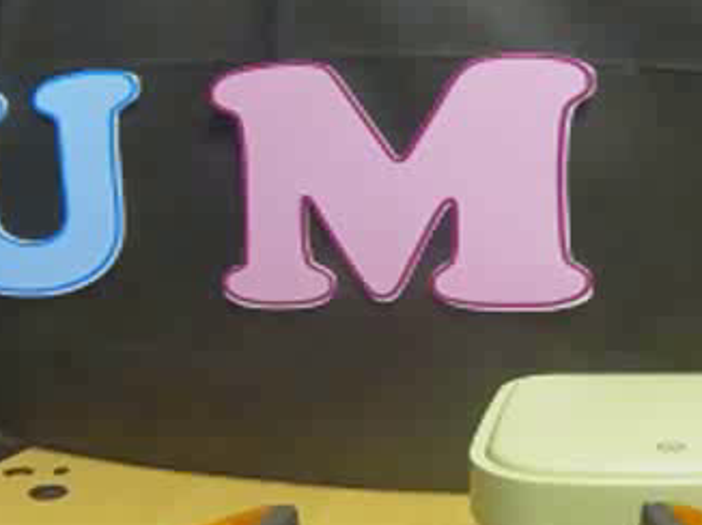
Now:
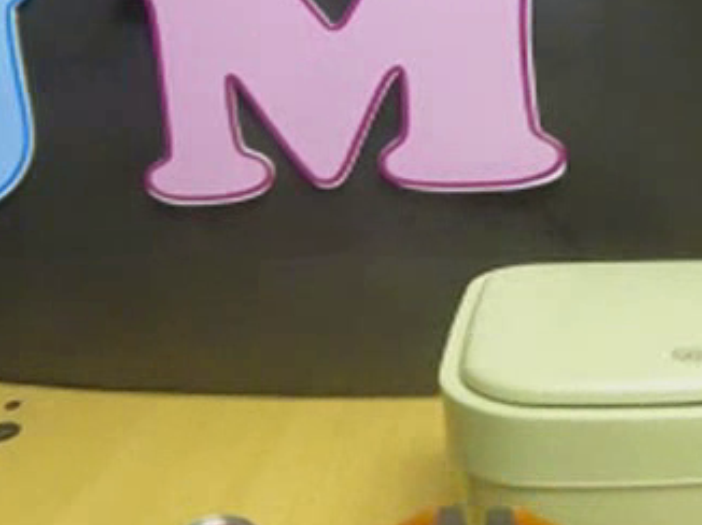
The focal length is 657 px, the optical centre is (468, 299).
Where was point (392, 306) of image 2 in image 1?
[430, 409]
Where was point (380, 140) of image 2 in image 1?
[431, 263]
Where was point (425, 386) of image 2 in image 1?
[453, 477]
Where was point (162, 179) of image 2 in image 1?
[237, 283]
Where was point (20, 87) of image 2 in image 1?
[116, 186]
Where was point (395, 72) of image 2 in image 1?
[448, 203]
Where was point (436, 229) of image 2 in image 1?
[475, 343]
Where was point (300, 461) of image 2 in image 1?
out of view
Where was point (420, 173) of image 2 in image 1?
[465, 293]
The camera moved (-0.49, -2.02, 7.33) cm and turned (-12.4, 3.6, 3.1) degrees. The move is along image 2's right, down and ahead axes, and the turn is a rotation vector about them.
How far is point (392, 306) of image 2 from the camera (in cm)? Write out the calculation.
In image 1: (430, 409)
Lens distortion: too large to triangulate
Depth ≈ 63.4 cm
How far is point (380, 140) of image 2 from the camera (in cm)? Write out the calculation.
In image 1: (431, 263)
Lens distortion: too large to triangulate
Depth ≈ 52.9 cm
